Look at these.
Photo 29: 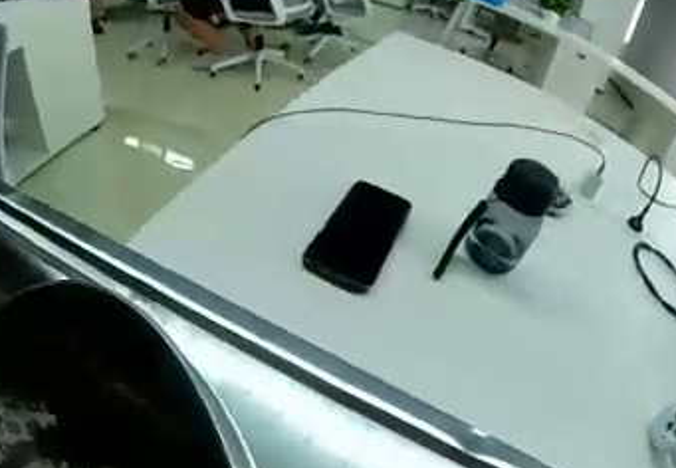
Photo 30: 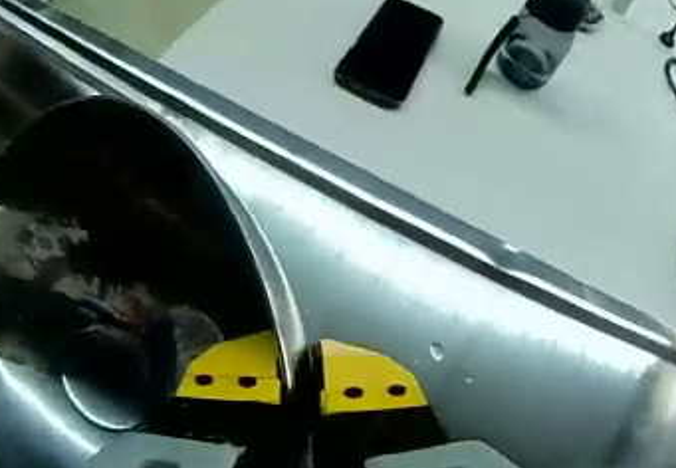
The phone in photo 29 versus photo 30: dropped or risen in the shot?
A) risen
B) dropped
B
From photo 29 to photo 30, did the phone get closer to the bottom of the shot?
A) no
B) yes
A
